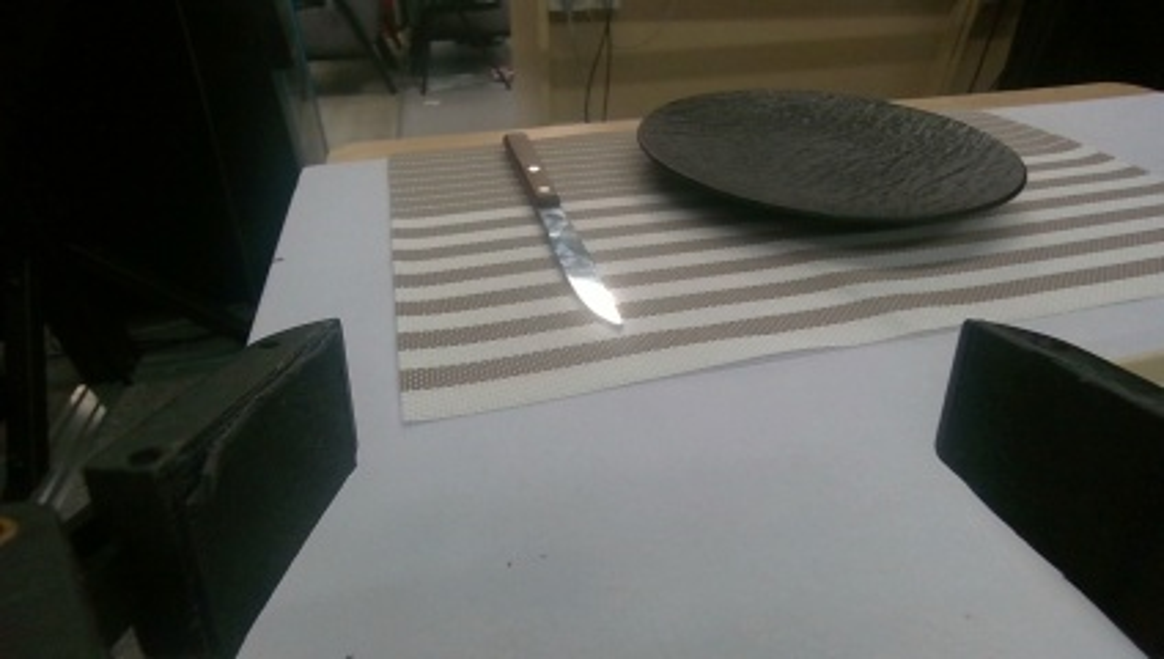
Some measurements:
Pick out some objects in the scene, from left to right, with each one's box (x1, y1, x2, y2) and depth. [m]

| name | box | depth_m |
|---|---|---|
| striped placemat | [390, 113, 1164, 420] | 0.234 |
| knife with wooden handle | [502, 132, 623, 327] | 0.281 |
| black plate | [637, 91, 1027, 222] | 0.366 |

